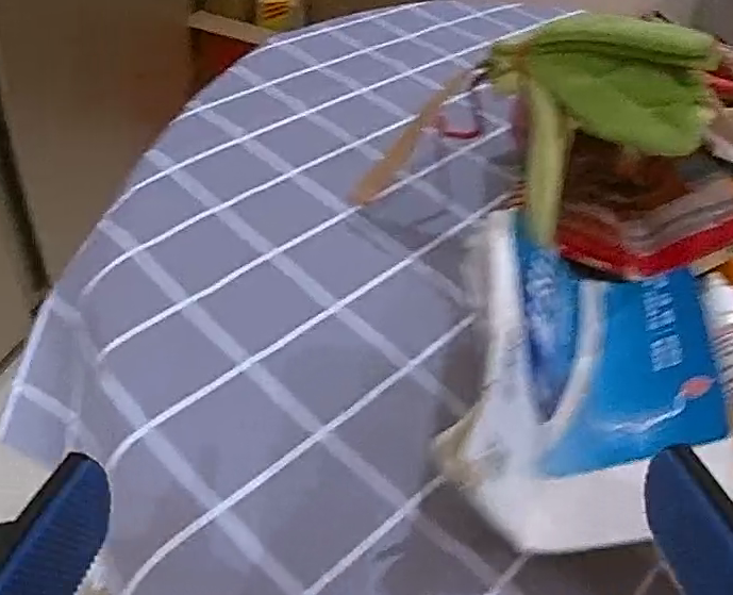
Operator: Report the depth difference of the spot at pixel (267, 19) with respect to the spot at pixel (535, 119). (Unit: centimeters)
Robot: It's 101 cm farther away.
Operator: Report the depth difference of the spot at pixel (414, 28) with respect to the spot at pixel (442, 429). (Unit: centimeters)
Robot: It's 20 cm farther away.
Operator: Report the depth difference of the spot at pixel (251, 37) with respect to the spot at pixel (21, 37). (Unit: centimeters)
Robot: It's 44 cm farther away.
